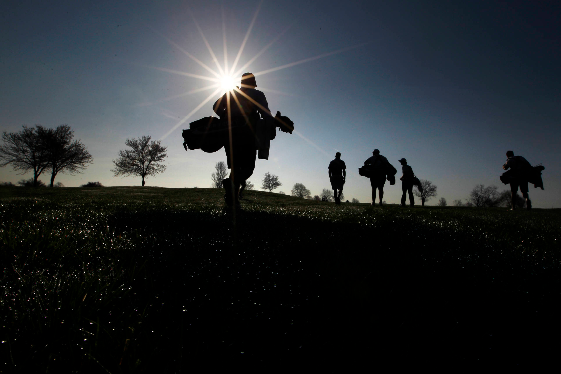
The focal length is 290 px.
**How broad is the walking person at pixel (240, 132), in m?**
0.57 m.

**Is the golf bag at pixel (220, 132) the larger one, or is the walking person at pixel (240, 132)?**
The walking person.

